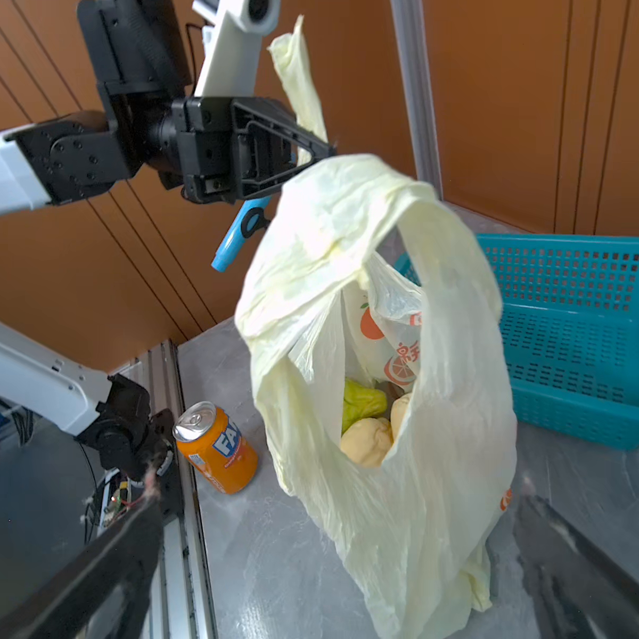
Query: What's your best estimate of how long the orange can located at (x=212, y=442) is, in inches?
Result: That's around 4.8 inches.
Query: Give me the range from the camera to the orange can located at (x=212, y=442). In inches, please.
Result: I'd say 16.7 inches.
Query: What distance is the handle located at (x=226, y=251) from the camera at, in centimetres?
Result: 62.8 centimetres.
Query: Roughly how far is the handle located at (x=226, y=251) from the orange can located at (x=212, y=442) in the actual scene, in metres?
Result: They're about 0.320 metres apart.
